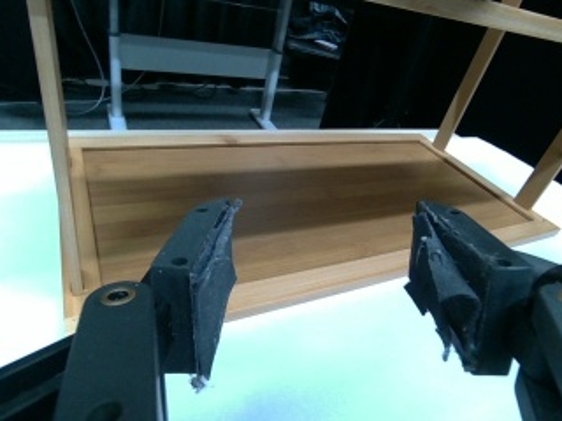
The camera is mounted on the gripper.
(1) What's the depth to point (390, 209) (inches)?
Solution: 14.5 inches
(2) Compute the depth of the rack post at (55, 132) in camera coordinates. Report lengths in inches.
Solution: 6.4 inches
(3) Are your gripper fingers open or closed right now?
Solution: Your gripper fingers are open, with a wide gap between them.
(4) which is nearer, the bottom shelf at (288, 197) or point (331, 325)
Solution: Point (331, 325)
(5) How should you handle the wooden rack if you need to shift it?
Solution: Grip it gently by a sturdy part of its frame and move it slowly so that it doesn't tip or get scratched.
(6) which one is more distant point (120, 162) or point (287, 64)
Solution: Point (287, 64)
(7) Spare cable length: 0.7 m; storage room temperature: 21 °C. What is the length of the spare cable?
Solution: 0.7 m
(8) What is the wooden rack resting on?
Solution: The wooden rack is resting on a white surface.
